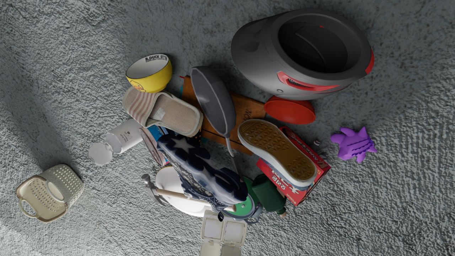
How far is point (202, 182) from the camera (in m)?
0.794
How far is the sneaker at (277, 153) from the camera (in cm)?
79.1
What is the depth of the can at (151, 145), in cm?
94.7
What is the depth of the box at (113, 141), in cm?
97.7
